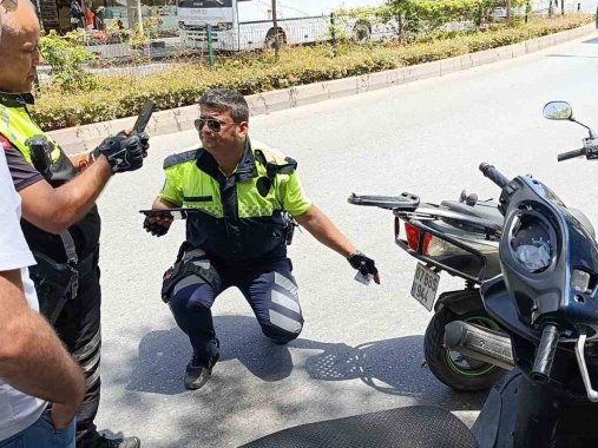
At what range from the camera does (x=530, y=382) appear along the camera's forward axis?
2.00 metres

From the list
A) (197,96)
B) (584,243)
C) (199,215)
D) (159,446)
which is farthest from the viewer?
(197,96)

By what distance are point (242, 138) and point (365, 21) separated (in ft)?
39.7

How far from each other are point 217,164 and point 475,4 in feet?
53.3

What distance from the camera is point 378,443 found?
1.32m

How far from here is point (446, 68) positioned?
1256 cm

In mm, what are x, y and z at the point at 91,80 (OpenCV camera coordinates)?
(-2925, -2019, 9608)

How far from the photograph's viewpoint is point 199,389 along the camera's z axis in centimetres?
314

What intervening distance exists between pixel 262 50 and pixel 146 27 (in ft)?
14.5

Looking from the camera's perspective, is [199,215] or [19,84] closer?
[19,84]

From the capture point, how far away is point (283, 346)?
3.50 m

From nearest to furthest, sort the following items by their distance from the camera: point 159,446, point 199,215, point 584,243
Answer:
point 584,243 → point 159,446 → point 199,215

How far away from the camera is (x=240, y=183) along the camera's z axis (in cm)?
318

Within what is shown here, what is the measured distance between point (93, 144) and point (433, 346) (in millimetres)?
5563

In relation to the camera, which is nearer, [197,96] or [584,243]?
[584,243]

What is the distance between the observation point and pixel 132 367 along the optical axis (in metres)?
3.33

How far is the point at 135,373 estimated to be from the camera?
3.28 m

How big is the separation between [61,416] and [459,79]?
1127 cm

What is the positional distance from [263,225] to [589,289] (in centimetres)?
188

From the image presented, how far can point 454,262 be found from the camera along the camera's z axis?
9.19ft

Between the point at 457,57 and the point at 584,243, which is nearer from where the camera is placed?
the point at 584,243

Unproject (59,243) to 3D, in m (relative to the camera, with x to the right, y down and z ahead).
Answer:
(-0.77, 0.06, 2.20)

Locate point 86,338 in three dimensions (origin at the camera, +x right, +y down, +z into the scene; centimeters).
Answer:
(-76, 41, 244)
